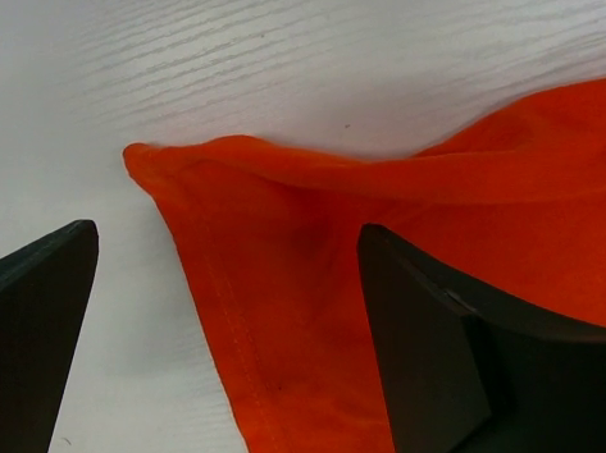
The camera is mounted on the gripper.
If I'm looking through this camera, how far away is the orange-red cloth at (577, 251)? Tell me briefly.
Close to 164 mm.

Whether the orange-red cloth is to the gripper's right. Reply YES or NO.
YES

